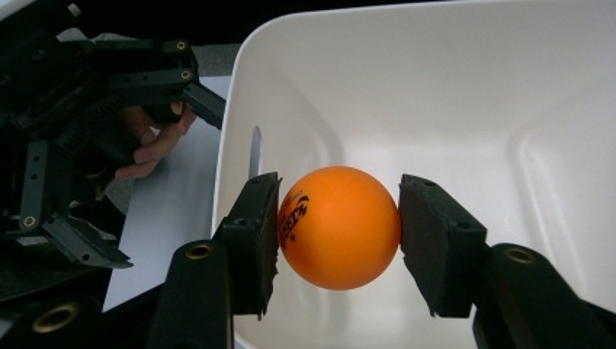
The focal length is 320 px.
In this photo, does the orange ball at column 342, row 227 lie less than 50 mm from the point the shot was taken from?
No.
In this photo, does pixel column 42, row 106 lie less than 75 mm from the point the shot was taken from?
No.
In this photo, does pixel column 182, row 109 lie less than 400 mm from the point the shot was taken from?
Yes.
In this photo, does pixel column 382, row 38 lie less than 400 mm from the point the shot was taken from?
Yes.
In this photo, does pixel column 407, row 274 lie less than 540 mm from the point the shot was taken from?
Yes.
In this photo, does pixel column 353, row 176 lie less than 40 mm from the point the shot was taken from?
No.
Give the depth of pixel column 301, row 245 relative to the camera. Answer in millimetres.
About 86 mm.
